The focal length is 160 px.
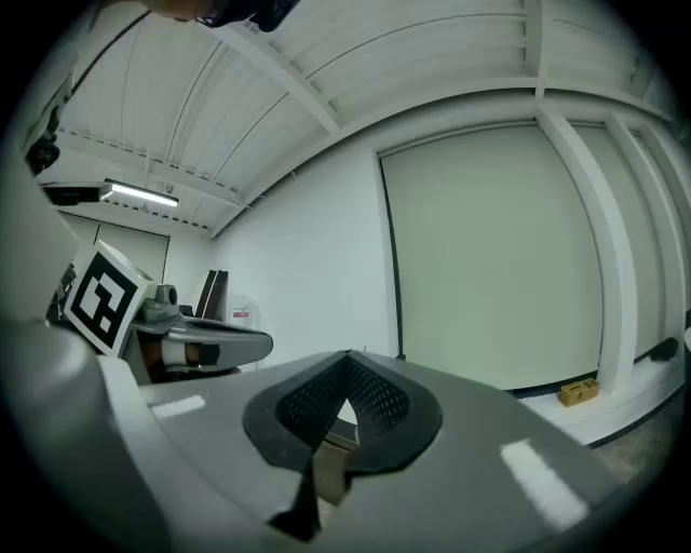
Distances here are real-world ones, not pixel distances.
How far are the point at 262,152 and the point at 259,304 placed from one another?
1730 millimetres

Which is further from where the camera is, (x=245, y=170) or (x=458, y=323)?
(x=245, y=170)

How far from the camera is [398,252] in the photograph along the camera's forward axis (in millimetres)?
1130

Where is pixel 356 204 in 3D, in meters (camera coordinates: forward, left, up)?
(1.178, -0.058, 0.511)

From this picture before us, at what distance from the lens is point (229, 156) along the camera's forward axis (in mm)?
1382

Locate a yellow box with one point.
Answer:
[579, 390]

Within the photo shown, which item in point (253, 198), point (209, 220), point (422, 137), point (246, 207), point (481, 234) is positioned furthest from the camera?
point (209, 220)

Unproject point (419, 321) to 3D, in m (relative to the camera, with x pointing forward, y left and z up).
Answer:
(1.013, -0.474, -0.336)

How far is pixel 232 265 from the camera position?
2.263 metres

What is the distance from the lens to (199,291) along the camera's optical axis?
210.1 centimetres

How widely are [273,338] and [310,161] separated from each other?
1942 mm

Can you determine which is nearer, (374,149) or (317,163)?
(374,149)

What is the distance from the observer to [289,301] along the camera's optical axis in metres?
1.413

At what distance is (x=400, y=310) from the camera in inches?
43.04

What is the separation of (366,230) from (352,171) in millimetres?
594

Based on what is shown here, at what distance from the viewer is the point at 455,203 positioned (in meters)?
0.943

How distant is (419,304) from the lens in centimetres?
102.5

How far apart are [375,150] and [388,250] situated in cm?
95.0
